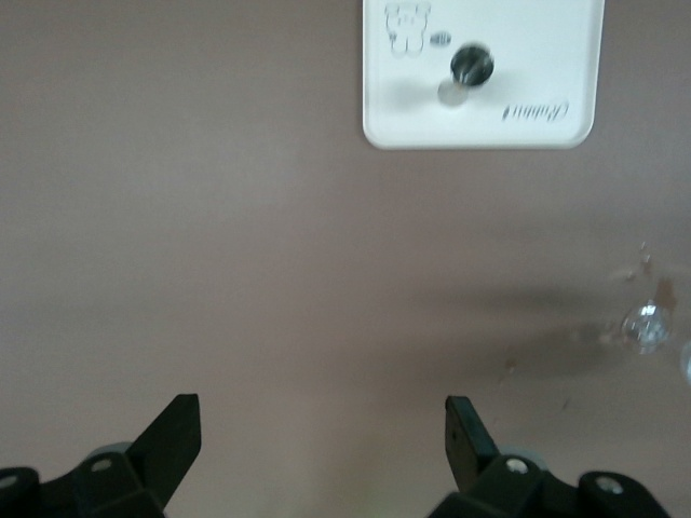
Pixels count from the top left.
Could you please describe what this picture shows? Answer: Two black gripper fingers extend over a plain greyish-brown surface, with a white tray bearing a small bear drawing and a dark, shiny, rounded object at the top, and clear, glassy round objects at the right.
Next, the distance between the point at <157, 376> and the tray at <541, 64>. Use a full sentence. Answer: The actual distance between the point at <157, 376> and the tray at <541, 64> is close to 0.720m.
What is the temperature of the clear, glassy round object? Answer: The photo cannot show that.
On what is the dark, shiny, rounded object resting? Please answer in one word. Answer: Tray
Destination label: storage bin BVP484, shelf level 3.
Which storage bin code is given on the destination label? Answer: The storage bin code is BVP484.
